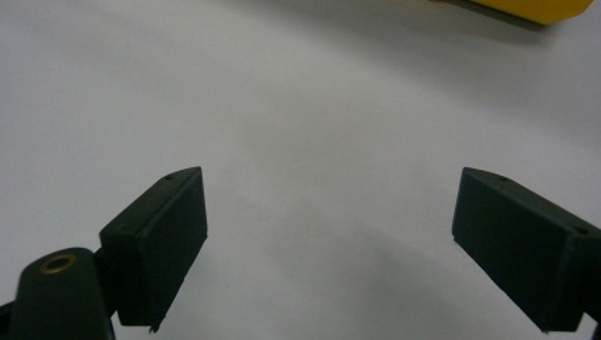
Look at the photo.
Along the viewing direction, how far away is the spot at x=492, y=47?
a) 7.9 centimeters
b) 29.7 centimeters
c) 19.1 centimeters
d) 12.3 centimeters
c
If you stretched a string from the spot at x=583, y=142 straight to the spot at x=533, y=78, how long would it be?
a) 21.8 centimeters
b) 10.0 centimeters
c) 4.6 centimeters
c
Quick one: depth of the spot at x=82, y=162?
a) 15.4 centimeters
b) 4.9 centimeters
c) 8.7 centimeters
a
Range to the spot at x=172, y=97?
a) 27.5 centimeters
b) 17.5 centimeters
b
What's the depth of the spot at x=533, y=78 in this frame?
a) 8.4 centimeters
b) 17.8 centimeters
b
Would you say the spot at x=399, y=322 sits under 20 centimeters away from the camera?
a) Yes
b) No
a
